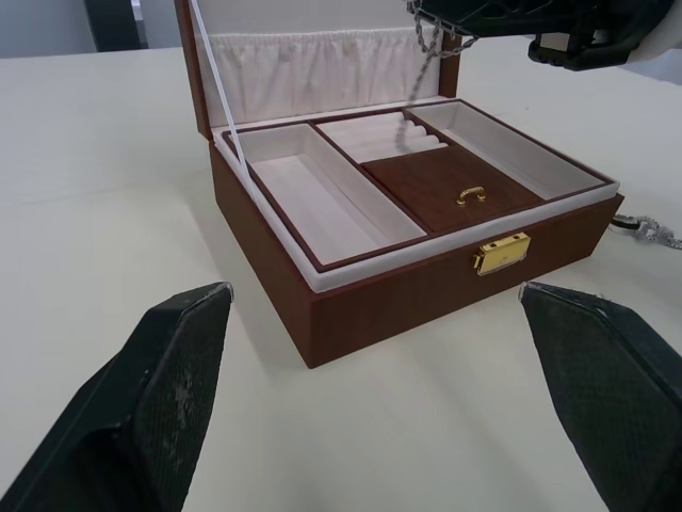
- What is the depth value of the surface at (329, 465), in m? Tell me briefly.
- Somewhere near 0.178 metres.
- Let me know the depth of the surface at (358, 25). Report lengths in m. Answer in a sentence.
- It's roughly 0.327 metres from the lens.
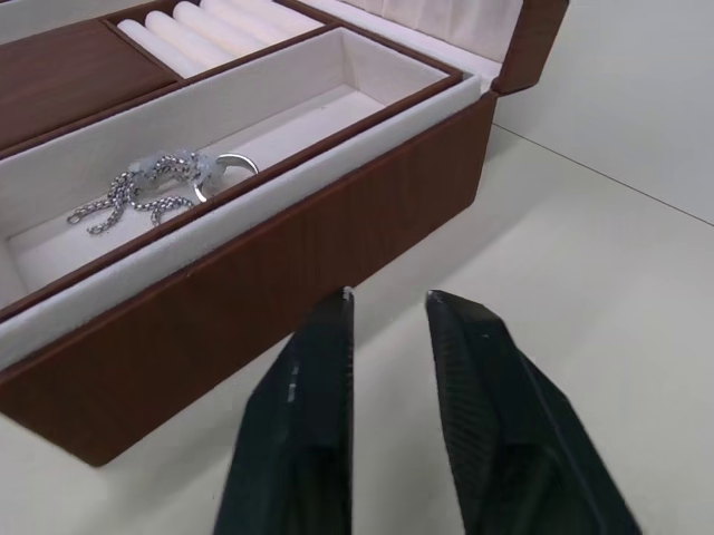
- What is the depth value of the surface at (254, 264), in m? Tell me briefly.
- Somewhere near 0.128 metres.
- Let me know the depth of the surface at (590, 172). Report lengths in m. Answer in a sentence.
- It's roughly 0.217 metres from the lens.
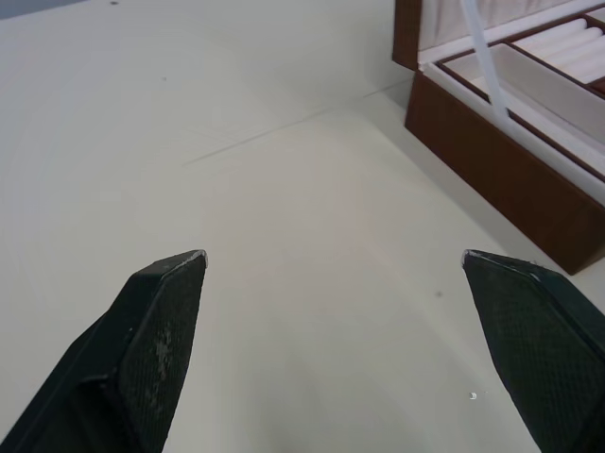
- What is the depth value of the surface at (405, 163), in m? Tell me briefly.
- Somewhere near 0.290 metres.
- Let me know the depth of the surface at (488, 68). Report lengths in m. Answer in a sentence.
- It's roughly 0.224 metres from the lens.
